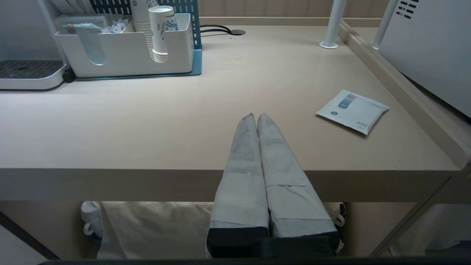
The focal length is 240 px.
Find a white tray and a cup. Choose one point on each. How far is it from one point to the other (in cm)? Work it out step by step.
White tray: at (130, 62), depth: about 54.4 cm
Cup: at (160, 13), depth: about 49.4 cm
Gap in the image plane: about 12.0 cm
Depth gap = 54.4 - 49.4 = 5.0 cm
Total distance = sqrt(gap in the image plane^2 + depth gap^2) = sqrt(12.0^2 + 5.0^2) = 13.0 cm
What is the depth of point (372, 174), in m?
0.363
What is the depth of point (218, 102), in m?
0.493
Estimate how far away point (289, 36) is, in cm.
77.7
